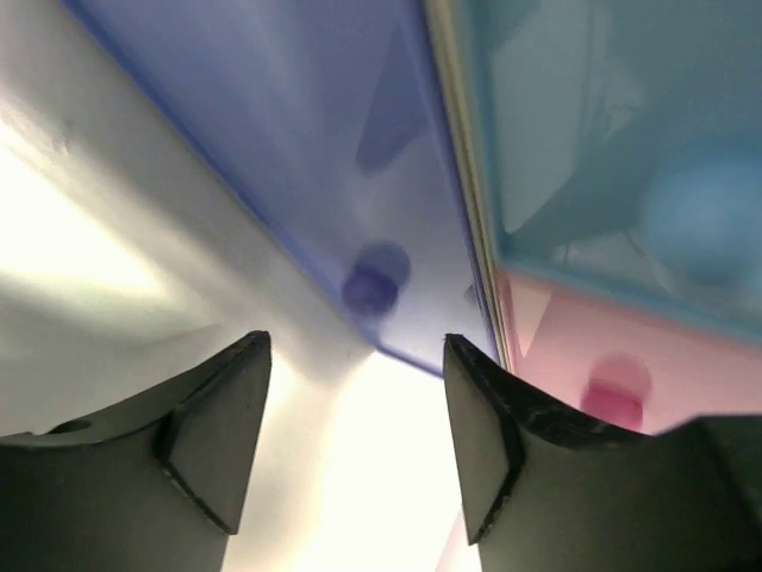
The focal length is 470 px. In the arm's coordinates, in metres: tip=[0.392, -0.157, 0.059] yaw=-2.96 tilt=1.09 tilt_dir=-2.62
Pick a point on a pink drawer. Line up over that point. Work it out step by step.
Pink drawer: at (595, 346)
Where the gripper would land: (247, 303)
Offset right in the image ≈ 0.022 m
Offset up in the image ≈ 0.009 m (as if seen from straight overhead; perspective puts the point's pixel below the landing spot)
Image right, in the arm's axes = (cos(yaw), sin(yaw)) = (cos(-2.96), sin(-2.96)) = (-0.984, -0.181)
Image up, in the arm's axes = (-sin(yaw), cos(yaw)) = (0.181, -0.984)
Move = offset right * image right + offset up * image up = 0.022 * (-0.984, -0.181) + 0.009 * (0.181, -0.984) = (-0.020, -0.013) m
Goal = tip + move = (0.392, -0.157) + (-0.020, -0.013) = (0.372, -0.170) m
Distance to move = sqrt((-0.020)^2 + (-0.013)^2) = 0.024 m
Lined up already (within 0.02 m)? 0.024 >= 0.02, so no
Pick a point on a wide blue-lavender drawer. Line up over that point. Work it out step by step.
Wide blue-lavender drawer: at (299, 131)
Where the gripper would land: (247, 303)
Offset right in the image ≈ -0.018 m (as if seen from straight overhead; perspective puts the point's pixel right of the landing spot)
Offset up in the image ≈ 0.070 m
Image right, in the arm's axes = (cos(yaw), sin(yaw)) = (cos(-2.96), sin(-2.96)) = (-0.984, -0.181)
Image up, in the arm's axes = (-sin(yaw), cos(yaw)) = (0.181, -0.984)
Move = offset right * image right + offset up * image up = -0.018 * (-0.984, -0.181) + 0.070 * (0.181, -0.984) = (0.030, -0.066) m
Goal = tip + move = (0.392, -0.157) + (0.030, -0.066) = (0.422, -0.223) m
Distance to move = sqrt(0.030^2 + (-0.066)^2) = 0.072 m
Lined up already (within 0.02 m)? 0.072 >= 0.02, so no
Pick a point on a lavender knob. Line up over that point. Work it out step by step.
Lavender knob: at (372, 286)
Where the gripper would land: (247, 303)
Offset right in the image ≈ 0.020 m
Offset up in the image ≈ 0.009 m
Image right, in the arm's axes = (cos(yaw), sin(yaw)) = (cos(-2.96), sin(-2.96)) = (-0.984, -0.181)
Image up, in the arm's axes = (-sin(yaw), cos(yaw)) = (0.181, -0.984)
Move = offset right * image right + offset up * image up = 0.020 * (-0.984, -0.181) + 0.009 * (0.181, -0.984) = (-0.018, -0.012) m
Goal = tip + move = (0.392, -0.157) + (-0.018, -0.012) = (0.374, -0.169) m
Distance to move = sqrt((-0.018)^2 + (-0.012)^2) = 0.022 m
Lined up already (within 0.02 m)? 0.022 >= 0.02, so no
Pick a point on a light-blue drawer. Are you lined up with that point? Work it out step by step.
Light-blue drawer: at (620, 131)
Where the gripper would land: (247, 303)
Offset right in the image ≈ -0.022 m (as if seen from straight overhead; perspective puts the point's pixel right of the landing spot)
Offset up in the image ≈ 0.078 m
Image right, in the arm's axes = (cos(yaw), sin(yaw)) = (cos(-2.96), sin(-2.96)) = (-0.984, -0.181)
Image up, in the arm's axes = (-sin(yaw), cos(yaw)) = (0.181, -0.984)
Move = offset right * image right + offset up * image up = -0.022 * (-0.984, -0.181) + 0.078 * (0.181, -0.984) = (0.036, -0.073) m
Goal = tip + move = (0.392, -0.157) + (0.036, -0.073) = (0.428, -0.230) m
Distance to move = sqrt(0.036^2 + (-0.073)^2) = 0.081 m
Lined up (within 0.02 m)? 0.081 >= 0.02, so no
